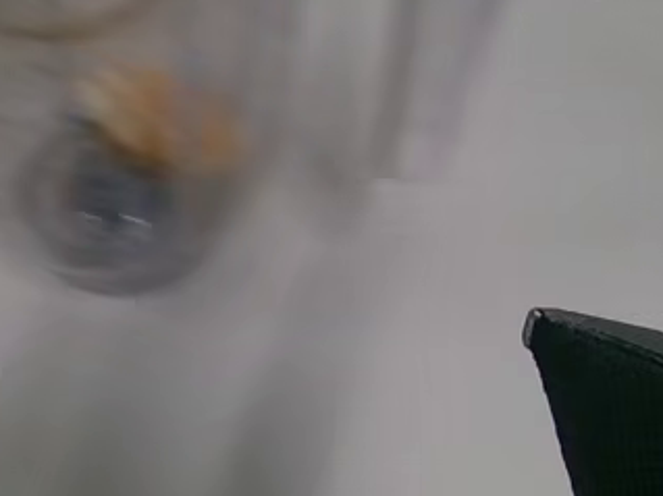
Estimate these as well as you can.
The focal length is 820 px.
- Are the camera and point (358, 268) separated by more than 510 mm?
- nope
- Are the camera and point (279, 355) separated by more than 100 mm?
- yep
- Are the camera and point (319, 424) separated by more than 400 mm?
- nope
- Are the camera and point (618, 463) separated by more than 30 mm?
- yep
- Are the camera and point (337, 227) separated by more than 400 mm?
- nope
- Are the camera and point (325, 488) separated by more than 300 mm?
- nope
